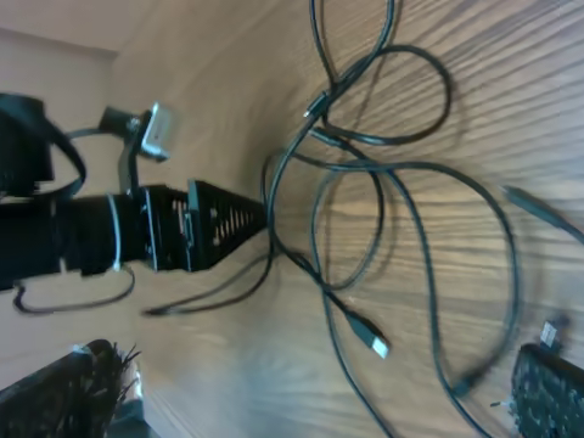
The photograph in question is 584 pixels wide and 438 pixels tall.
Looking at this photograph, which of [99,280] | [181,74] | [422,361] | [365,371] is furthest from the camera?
[99,280]

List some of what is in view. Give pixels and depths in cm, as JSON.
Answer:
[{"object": "plug", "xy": [374, 344], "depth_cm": 31.7}]

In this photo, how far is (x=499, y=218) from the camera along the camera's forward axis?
0.230 m

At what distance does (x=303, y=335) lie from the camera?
0.399 metres

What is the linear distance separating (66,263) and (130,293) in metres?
0.665

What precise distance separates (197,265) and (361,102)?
17.8cm

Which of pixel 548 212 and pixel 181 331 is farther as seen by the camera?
pixel 181 331

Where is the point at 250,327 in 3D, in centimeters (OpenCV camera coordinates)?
(-5.0, 13.2, 48.6)

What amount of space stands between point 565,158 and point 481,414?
0.169 meters

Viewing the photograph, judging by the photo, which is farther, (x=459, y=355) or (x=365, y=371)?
(x=365, y=371)

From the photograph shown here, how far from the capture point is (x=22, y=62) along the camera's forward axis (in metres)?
0.821

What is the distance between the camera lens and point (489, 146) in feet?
0.759

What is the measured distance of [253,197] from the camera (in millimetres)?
454

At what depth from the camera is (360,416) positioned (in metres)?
0.341

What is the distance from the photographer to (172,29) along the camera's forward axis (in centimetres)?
61.2

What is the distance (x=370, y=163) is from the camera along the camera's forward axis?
0.309m

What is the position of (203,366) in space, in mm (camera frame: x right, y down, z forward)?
(-132, 223, 608)
